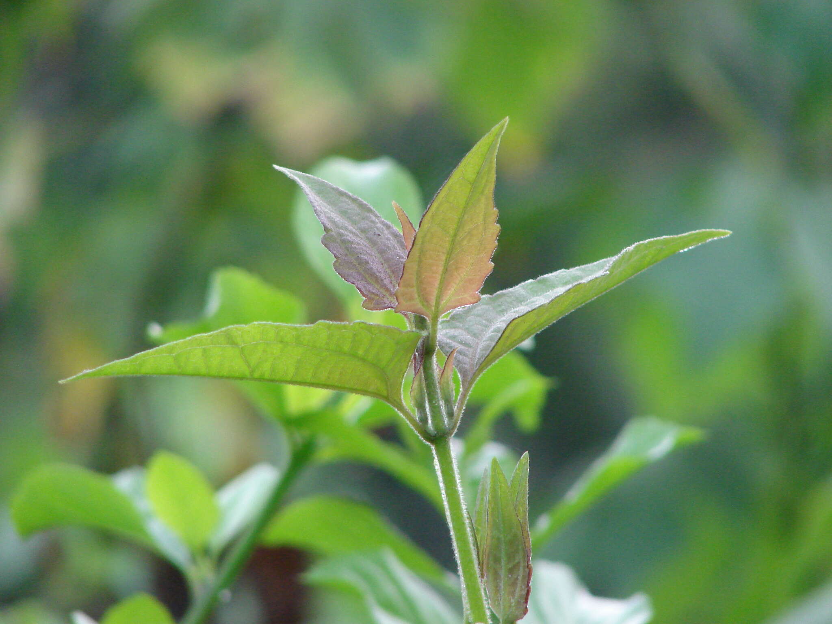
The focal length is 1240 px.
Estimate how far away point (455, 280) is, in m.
0.257
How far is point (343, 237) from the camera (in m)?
0.261
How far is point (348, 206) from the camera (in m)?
0.268
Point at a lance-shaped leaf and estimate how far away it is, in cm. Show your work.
Location: (286, 358)
Endpoints: (64, 380), (411, 355)
Size in the image = √((411 - 64)² + (380 - 355)²) = 348 px
Physical size ≈ 6.8 cm
Depth = focal length · physical size / size in the image = 1240 · 6.8 / 348 = 24.2 cm
